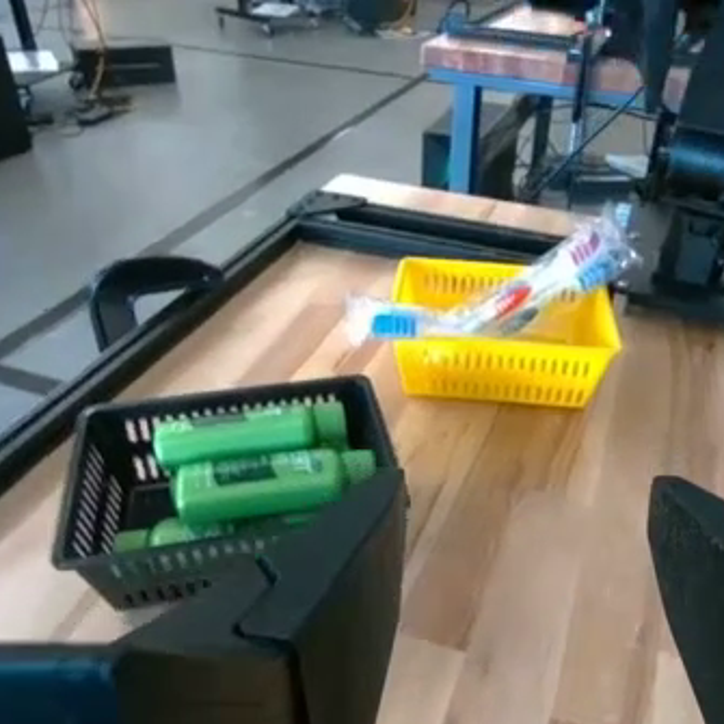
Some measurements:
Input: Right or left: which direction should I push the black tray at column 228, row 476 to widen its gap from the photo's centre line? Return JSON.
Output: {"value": "left"}
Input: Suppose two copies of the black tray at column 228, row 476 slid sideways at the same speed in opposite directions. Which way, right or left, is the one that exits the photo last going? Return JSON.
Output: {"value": "right"}
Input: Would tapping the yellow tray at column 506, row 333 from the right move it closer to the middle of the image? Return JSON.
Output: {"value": "yes"}
